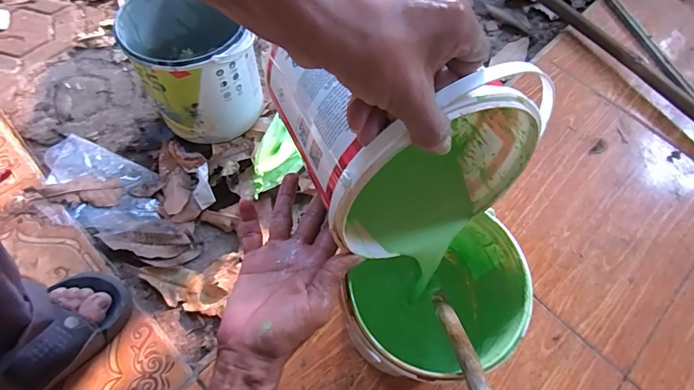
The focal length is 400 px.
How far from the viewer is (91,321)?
0.512 m

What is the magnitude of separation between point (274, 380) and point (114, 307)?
0.329 m

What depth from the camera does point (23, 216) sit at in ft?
1.973

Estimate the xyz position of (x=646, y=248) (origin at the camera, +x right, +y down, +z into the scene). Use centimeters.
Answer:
(46.2, 8.2, 61.6)

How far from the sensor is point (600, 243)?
0.613m

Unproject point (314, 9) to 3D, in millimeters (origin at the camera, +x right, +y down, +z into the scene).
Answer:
(-14, -77, 166)

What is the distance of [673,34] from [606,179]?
0.407 meters

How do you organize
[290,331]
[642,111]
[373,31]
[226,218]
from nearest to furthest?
[373,31], [290,331], [226,218], [642,111]

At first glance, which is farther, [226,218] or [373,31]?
[226,218]

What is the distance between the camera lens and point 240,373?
0.306 metres

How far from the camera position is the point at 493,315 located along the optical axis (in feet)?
1.530

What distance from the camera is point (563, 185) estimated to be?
654 mm

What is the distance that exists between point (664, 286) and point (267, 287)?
0.596 meters

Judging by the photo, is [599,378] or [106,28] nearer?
[599,378]

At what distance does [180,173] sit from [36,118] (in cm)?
28.1

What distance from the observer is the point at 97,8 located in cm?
81.9

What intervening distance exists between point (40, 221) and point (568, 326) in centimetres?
77.2

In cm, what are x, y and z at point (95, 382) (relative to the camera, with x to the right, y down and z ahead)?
(-31.3, 23.3, 51.3)

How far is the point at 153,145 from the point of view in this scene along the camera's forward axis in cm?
68.9

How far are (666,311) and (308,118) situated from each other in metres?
0.603

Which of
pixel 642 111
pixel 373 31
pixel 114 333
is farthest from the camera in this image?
pixel 642 111

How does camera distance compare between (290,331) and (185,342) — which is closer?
(290,331)

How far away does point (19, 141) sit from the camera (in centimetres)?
67.2
